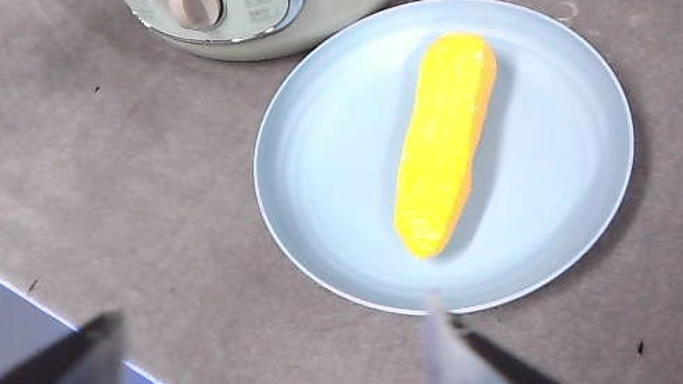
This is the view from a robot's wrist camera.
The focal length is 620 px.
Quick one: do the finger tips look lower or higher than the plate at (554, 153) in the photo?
Lower.

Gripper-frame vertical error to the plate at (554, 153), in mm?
25 down

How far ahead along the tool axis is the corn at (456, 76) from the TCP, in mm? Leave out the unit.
224

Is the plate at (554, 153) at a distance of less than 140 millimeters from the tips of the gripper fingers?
No.

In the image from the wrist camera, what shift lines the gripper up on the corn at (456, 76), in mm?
97 to the right and 14 up

